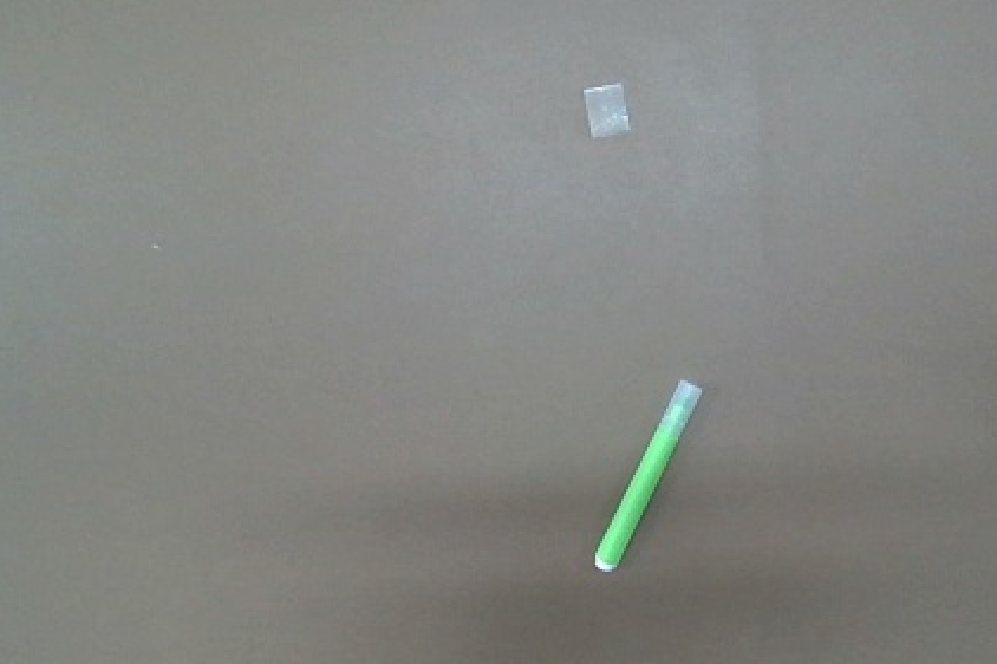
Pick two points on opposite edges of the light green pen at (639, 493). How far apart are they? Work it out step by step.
Actual size ≈ 12.8 cm
Opposite edges: (603, 567), (691, 387)
Size in pixels = sqrt((691 - 603)^2 + (567 - 387)^2) = 200 px
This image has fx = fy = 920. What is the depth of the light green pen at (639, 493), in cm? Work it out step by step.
Depth = focal length * actual size / size in pixels = 920 * 12.8 / 200 = 58.9 cm
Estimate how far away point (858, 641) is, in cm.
58.6
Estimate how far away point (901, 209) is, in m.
0.555
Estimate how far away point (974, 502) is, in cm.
57.2
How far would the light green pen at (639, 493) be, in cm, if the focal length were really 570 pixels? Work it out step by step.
Depth = focal length * actual size / size in pixels = 570 * 12.8 / 200 = 36.5 cm
